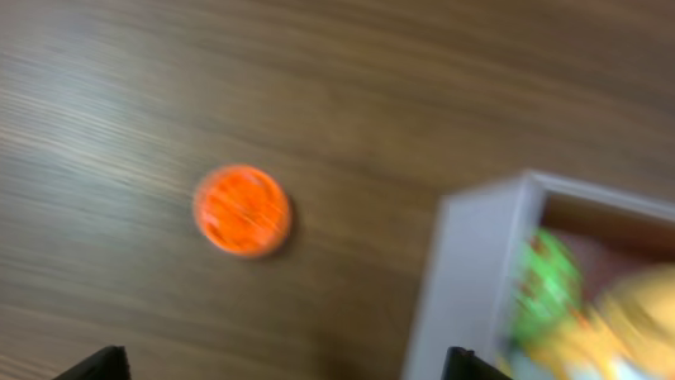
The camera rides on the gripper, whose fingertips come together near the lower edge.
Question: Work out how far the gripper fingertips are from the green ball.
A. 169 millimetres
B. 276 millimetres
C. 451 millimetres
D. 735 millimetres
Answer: A. 169 millimetres

